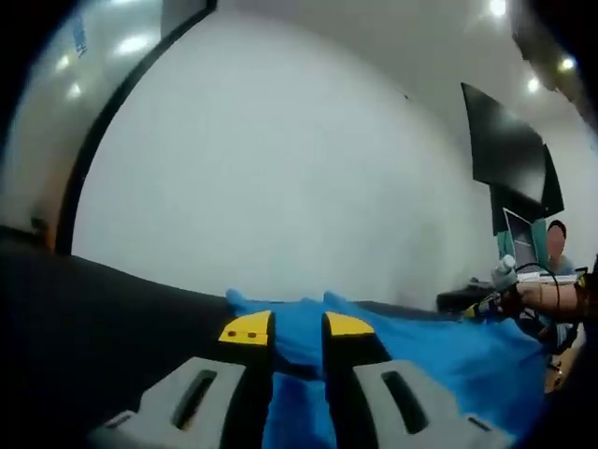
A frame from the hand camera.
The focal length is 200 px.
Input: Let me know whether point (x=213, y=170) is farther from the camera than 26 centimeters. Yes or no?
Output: yes
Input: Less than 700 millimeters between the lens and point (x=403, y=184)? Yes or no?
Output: no
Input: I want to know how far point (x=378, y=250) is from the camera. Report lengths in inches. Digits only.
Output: 33.4
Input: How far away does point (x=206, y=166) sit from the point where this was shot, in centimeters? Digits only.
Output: 57.0
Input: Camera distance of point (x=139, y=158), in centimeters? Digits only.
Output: 46.1
